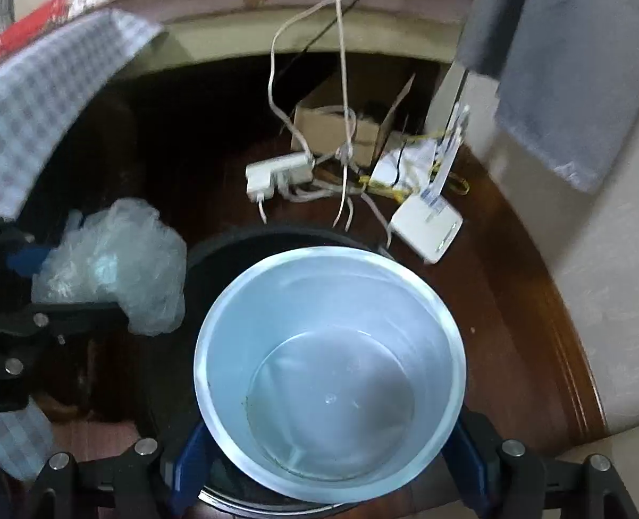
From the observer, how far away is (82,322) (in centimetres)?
11.2

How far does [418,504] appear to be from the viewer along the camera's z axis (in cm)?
34.0

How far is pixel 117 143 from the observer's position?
0.534m

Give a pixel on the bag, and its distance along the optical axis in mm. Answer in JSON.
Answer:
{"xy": [117, 264], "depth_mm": 127}

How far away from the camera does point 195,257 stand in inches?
10.72

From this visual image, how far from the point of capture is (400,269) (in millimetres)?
114

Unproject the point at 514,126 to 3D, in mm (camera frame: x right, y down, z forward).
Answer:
(220, -159, 304)

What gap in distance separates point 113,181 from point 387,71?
693mm

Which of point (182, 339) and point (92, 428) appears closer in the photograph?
point (182, 339)

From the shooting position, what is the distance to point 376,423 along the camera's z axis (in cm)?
11.4

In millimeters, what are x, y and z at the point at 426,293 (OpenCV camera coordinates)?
(37, 11, 108)

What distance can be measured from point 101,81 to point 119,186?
10.12 inches

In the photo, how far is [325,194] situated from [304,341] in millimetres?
558

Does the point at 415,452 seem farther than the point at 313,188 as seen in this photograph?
No

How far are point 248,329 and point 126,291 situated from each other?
2.44 inches

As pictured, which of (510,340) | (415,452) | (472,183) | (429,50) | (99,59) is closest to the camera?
(415,452)

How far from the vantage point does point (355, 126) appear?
66.5cm

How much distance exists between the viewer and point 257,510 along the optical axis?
152 mm
